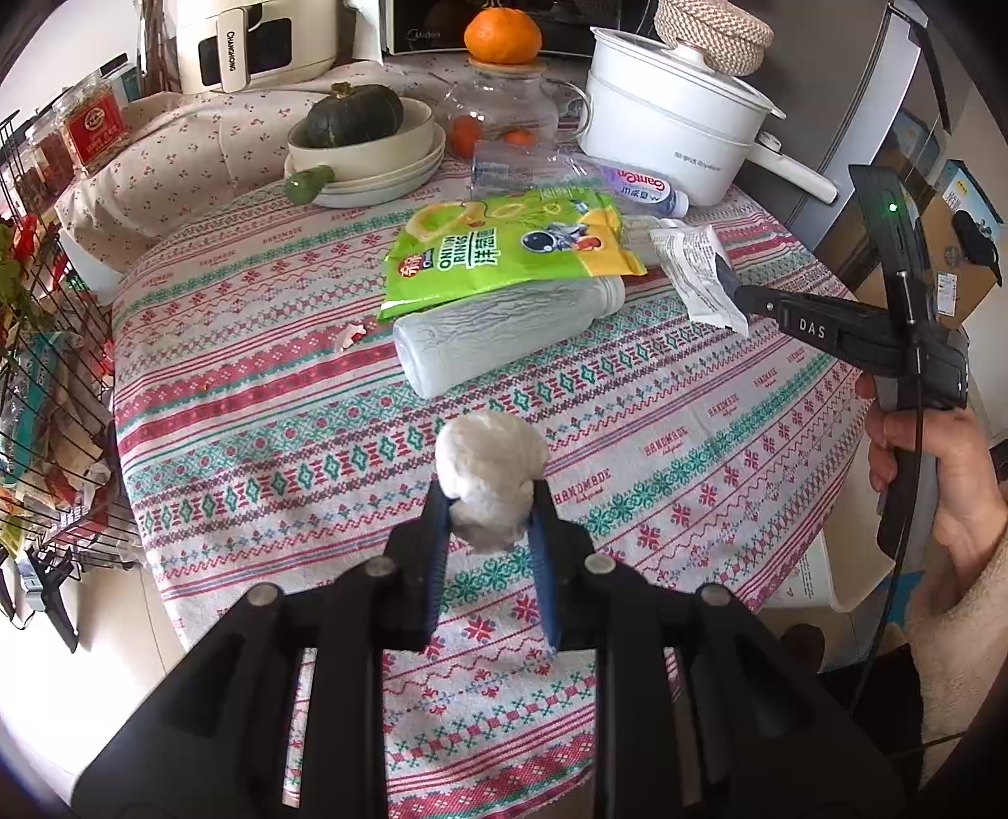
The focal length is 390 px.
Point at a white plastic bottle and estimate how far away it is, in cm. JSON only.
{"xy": [446, 345], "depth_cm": 20.8}
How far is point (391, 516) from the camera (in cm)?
20.2
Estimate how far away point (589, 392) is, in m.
0.255
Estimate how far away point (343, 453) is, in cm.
21.6
